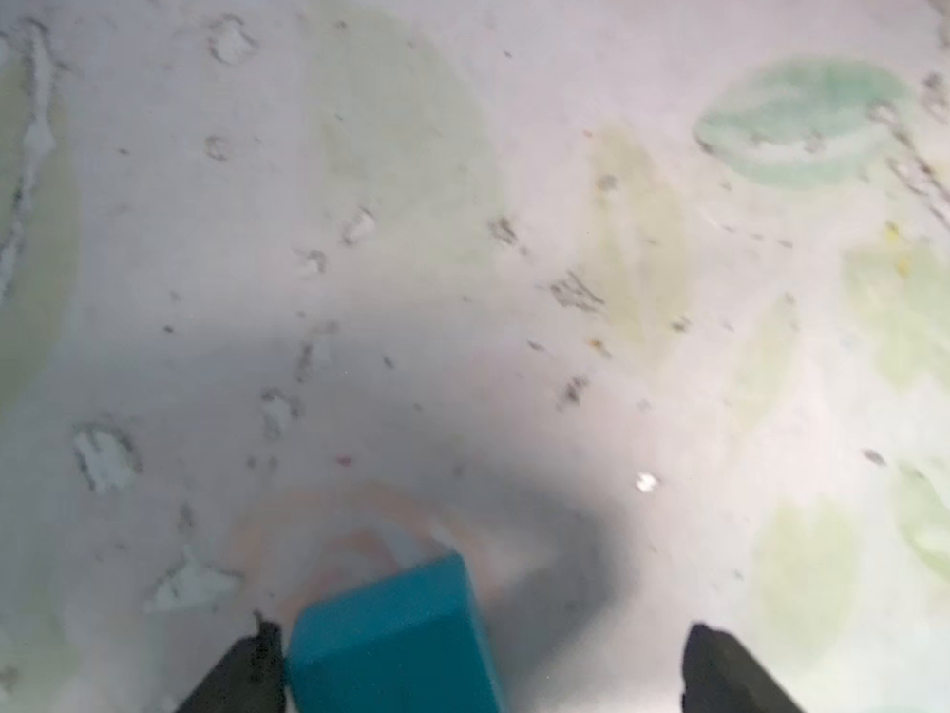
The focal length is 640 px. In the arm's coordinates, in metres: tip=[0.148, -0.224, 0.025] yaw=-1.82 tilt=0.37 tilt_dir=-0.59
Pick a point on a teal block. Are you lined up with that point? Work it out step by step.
Teal block: at (403, 697)
Spot straight below the gripper: (489, 628)
Gap right in the image ≈ -0.012 m
Gap up in the image ≈ -0.004 m
Image right, in the arm's axes = (cos(yaw), sin(yaw)) = (cos(-1.82), sin(-1.82)) = (-0.247, -0.969)
Image up, in the arm's axes = (-sin(yaw), cos(yaw)) = (0.969, -0.247)
Move = gap right · image right + gap up · image up = -0.012 · (-0.247, -0.969) + (-0.004) · (0.969, -0.247) = (-0.001, 0.013) m
Goal = tip + move = (0.148, -0.224) + (-0.001, 0.013) = (0.147, -0.211) m
Distance to move = √((-0.001)² + 0.013²) = 0.013 m
Lined up (within 0.02 m)? 0.013 < 0.02, so yes
